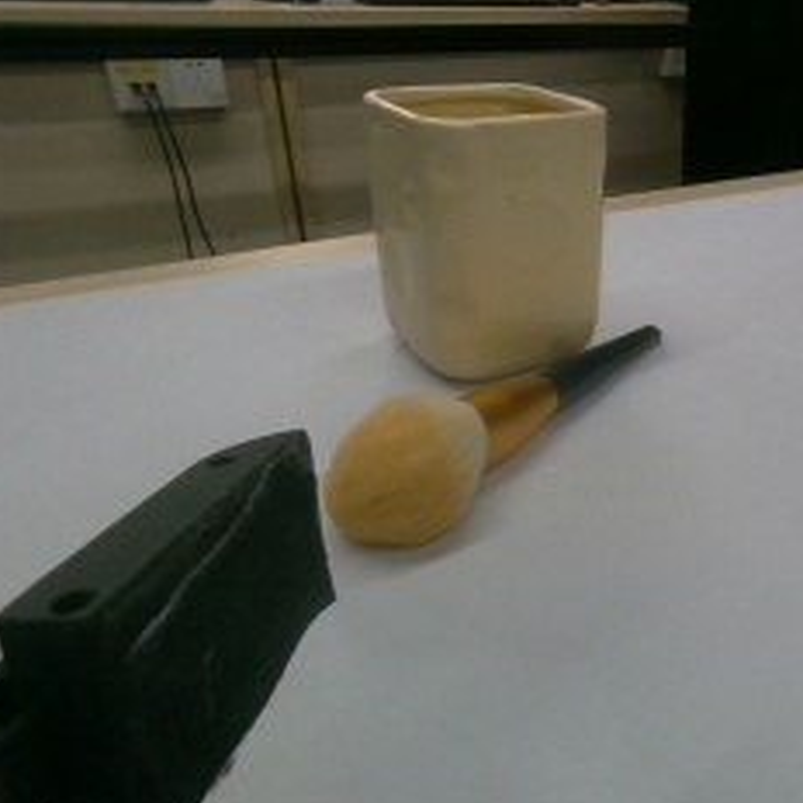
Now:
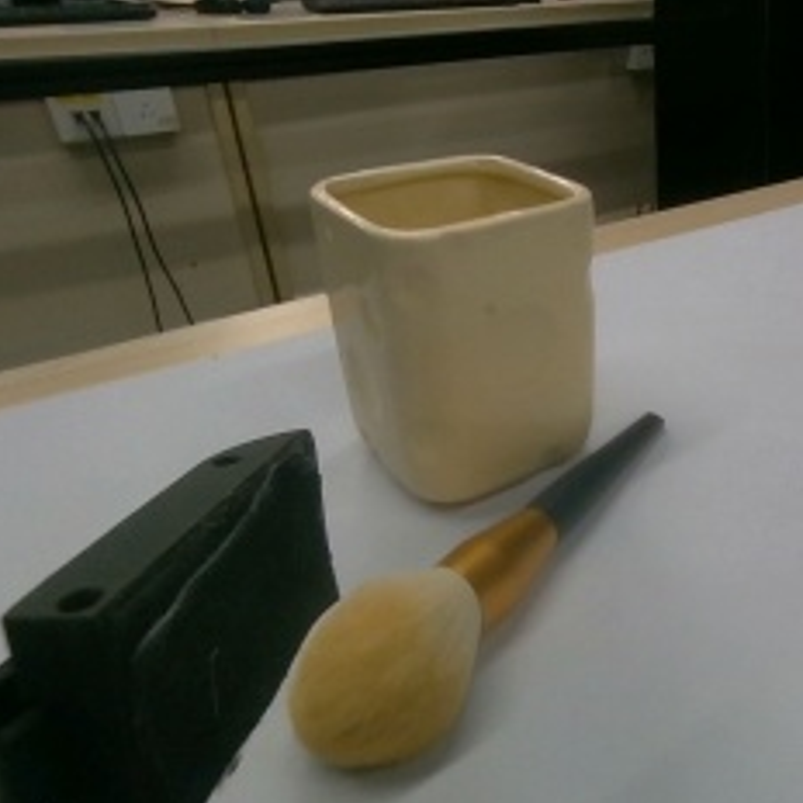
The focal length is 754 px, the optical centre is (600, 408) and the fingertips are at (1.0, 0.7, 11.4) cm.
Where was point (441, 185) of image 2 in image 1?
[476, 104]
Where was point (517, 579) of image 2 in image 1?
[521, 427]
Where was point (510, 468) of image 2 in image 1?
[520, 352]
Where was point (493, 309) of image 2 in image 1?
[514, 199]
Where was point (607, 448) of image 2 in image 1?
[610, 344]
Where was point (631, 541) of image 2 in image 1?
[624, 424]
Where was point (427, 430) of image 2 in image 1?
[451, 305]
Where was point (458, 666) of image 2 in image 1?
[467, 470]
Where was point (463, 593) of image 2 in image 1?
[474, 417]
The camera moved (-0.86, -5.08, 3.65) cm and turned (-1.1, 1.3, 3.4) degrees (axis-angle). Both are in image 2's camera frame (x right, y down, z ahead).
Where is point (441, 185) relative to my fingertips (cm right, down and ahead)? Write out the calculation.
In image 1: (476, 104)
Lens distortion: small
Without the rotation = (476, 104) rotated by (1.1, -1.3, -3.4) degrees = (439, 94)
Disparity in y = 94 - 185 = -91 px
Pixels from centre = 94 - 408 = -314 px
Depth = (focal length * move down - pixels from centre * move ahead) / disparity = (754 * (-5.08) - (-314) * 3.65) / (-91) = (-3830.32 - (-1146.1)) / (-91) = -2684.22 / (-91) = 29.5 cm
Right of the camera = (x - centre x) * depth / focal length = (441 - 600) * 29.5 / 754 = -6.2 cm
Down from the camera = (y - centre y) * depth / focal length = (185 - 408) * 29.5 / 754 = -8.7 cm
Offset = (right, down, depth) - fingertips = (-6.2, -8.7, 29.5) - (1.0, 0.7, 11.4) = (-7.2, -9.4, 18.1) cm
Between the fingers? no
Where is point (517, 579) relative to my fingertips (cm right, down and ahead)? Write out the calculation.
In image 1: (521, 427)
Lens distortion: small
Without the rotation = (521, 427) rotated by (1.1, -1.3, -3.4) degrees = (505, 418)
Disparity in y = 418 - 579 = -161 px
Pixels from centre = 418 - 408 = 10 px
Depth = (focal length * move down - pixels from centre * move ahead) / disparity = (754 * (-5.08) - 10 * 3.65) / (-161) = (-3830.32 - 36.5) / (-161) = -3866.82 / (-161) = 24.0 cm
Right of the camera = (x - centre x) * depth / focal length = (517 - 600) * 24.0 / 754 = -2.6 cm
Down from the camera = (y - centre y) * depth / focal length = (579 - 408) * 24.0 / 754 = 5.4 cm
Offset = (right, down, depth) - fingertips = (-2.6, 5.4, 24.0) - (1.0, 0.7, 11.4) = (-3.6, 4.7, 12.6) cm
Between the fingers? no
